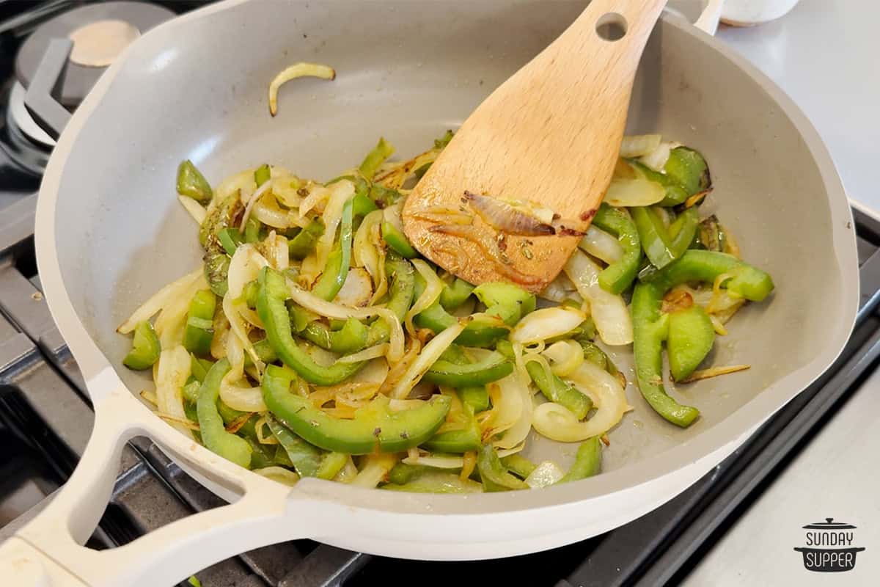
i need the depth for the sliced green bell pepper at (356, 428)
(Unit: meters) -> 0.363 m
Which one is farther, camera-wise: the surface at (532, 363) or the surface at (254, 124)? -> the surface at (254, 124)
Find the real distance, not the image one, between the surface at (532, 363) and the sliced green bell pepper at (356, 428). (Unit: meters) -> 0.081 m
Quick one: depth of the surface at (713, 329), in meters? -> 0.422 m
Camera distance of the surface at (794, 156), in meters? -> 0.424 m
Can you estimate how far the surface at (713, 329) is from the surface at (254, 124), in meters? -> 0.229 m
